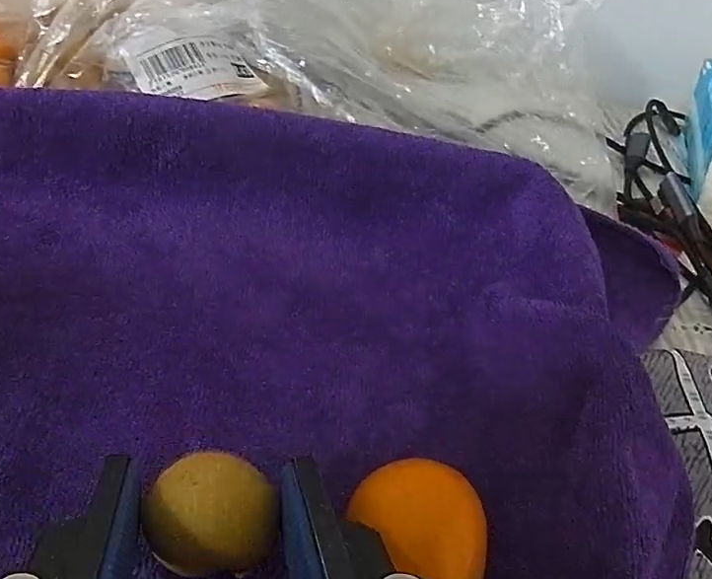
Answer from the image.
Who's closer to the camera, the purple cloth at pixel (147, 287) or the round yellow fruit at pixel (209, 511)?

the round yellow fruit

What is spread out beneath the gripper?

A soft purple cloth is spread out beneath it.

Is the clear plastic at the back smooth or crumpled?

Crumpled

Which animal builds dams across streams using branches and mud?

The beaver

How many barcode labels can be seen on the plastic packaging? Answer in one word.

One

